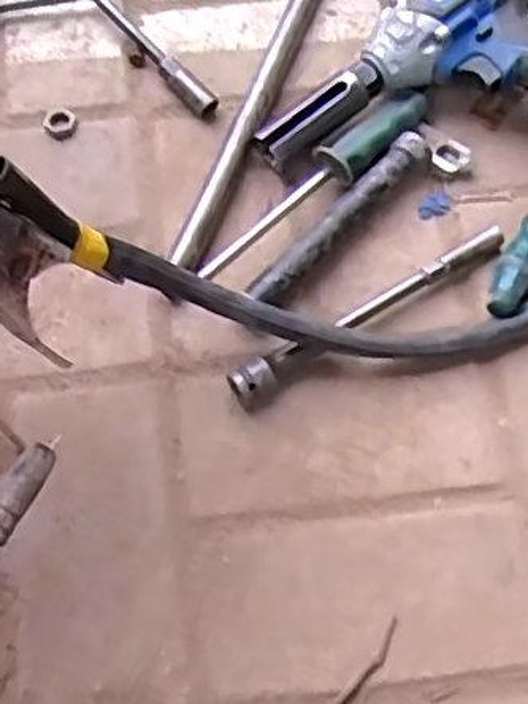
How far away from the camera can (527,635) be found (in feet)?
1.670

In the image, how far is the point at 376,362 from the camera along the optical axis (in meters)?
0.561

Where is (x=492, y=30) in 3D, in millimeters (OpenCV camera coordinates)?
(151, -212, 598)

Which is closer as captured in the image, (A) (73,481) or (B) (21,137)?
(A) (73,481)

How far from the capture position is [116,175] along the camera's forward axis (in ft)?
2.017

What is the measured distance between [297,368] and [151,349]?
9.4cm

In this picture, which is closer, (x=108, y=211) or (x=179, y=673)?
(x=179, y=673)

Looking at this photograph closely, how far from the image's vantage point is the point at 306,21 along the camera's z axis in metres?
0.660

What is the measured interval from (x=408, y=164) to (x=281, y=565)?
0.892ft

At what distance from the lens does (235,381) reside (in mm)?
543

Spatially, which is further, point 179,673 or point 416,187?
point 416,187

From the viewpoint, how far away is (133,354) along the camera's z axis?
1.871 feet

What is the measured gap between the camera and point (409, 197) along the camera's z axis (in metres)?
0.611

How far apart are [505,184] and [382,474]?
0.719 feet

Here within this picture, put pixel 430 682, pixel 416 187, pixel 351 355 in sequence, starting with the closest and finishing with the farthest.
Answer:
pixel 430 682 → pixel 351 355 → pixel 416 187

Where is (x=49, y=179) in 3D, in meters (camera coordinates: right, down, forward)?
(-0.146, -0.118, 0.606)

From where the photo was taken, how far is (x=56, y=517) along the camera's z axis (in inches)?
20.63

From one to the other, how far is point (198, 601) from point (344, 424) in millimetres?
133

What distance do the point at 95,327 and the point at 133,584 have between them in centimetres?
16.2

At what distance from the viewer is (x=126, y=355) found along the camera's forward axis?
0.570 meters

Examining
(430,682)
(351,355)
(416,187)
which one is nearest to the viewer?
(430,682)

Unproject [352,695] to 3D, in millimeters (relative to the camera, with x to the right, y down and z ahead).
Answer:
(47, 182, 496)
